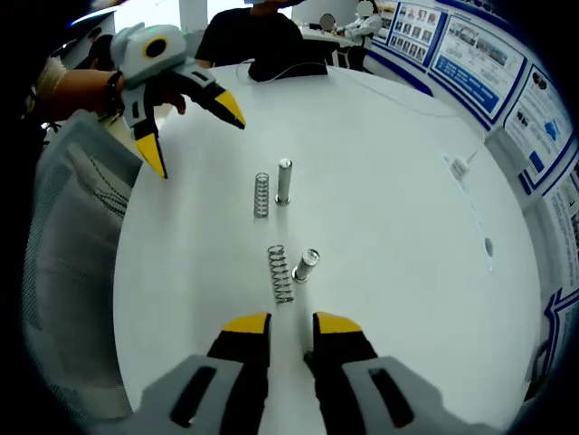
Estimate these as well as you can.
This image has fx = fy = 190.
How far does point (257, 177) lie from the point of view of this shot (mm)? ~216mm.
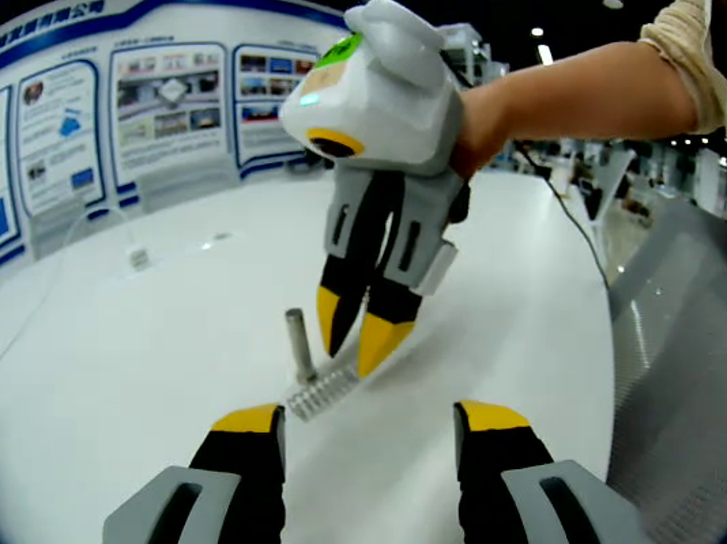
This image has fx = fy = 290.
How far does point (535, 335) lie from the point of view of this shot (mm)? ~227mm.
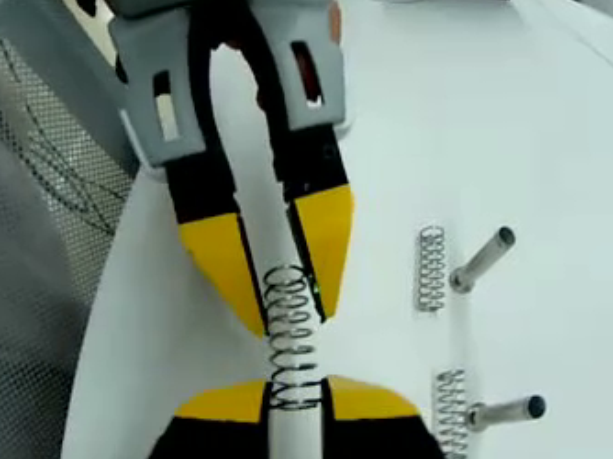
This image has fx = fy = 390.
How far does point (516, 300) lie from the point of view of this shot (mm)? ~220mm.
